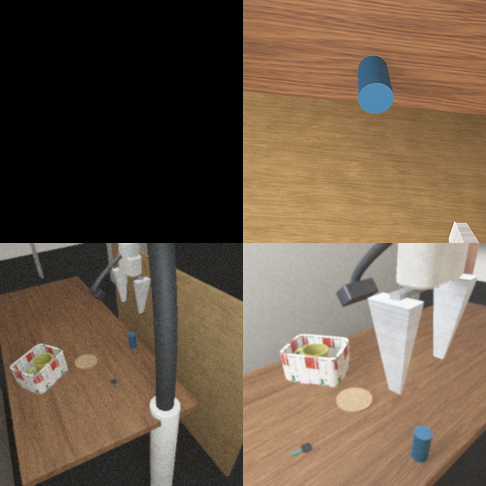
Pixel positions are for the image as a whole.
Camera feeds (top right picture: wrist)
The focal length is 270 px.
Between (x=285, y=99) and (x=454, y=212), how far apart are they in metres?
0.54

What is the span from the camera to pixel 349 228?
479 millimetres

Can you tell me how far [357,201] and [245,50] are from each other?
1.180 feet

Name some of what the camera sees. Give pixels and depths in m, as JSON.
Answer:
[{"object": "cylinder", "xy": [374, 85], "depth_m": 0.230}]

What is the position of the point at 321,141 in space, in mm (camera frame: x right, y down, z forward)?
(-105, 50, 660)

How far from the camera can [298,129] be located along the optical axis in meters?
0.69

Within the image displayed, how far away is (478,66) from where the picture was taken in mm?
287

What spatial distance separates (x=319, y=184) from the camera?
55.1 centimetres

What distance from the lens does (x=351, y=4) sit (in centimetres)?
24.8

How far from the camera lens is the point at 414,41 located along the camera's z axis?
270 mm

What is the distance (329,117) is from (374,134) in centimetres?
13.4

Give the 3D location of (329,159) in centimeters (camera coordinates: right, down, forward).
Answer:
(-8.0, 8.6, 61.3)

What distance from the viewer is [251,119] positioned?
0.69 metres

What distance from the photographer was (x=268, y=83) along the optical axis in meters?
0.29
